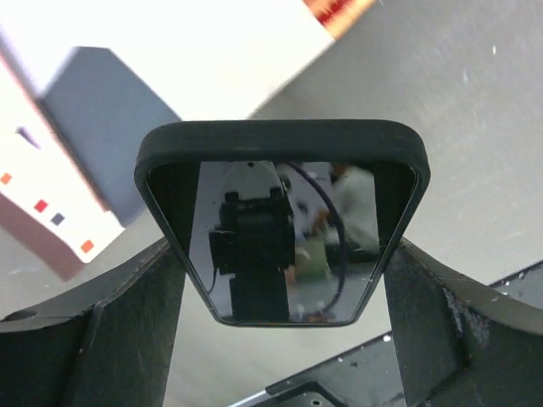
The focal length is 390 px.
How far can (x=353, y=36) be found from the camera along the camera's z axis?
0.184 m

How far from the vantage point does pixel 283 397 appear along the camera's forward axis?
1.127 feet

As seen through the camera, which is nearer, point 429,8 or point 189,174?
point 189,174

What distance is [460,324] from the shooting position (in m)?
0.080

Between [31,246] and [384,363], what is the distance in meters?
0.286

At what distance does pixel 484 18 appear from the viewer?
0.562ft

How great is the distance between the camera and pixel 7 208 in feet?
0.922

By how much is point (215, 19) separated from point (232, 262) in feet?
0.405

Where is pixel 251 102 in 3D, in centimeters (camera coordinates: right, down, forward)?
(-1.1, -5.4, 20.8)

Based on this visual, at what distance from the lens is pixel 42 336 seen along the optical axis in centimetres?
6.2

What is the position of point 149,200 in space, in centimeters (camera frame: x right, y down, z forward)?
(-3.1, -0.1, 10.1)

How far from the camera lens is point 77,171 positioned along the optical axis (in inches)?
9.75

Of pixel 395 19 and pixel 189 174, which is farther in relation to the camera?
pixel 395 19

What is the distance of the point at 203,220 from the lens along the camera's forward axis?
0.366 feet

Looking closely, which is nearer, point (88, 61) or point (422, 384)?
point (422, 384)

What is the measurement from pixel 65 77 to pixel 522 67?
241mm

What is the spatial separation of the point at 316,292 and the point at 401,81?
11.4cm
